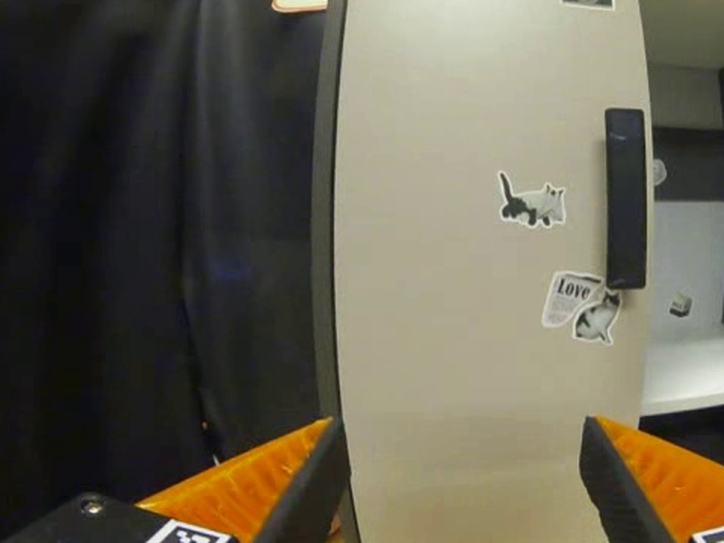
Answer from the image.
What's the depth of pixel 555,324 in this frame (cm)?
About 35.2cm from the camera.
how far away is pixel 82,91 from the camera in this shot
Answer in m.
About 0.567m.
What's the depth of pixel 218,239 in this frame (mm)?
That's 844mm.
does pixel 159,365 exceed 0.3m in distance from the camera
Yes
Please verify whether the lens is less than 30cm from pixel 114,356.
No
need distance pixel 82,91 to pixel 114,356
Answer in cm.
approx 44.0cm
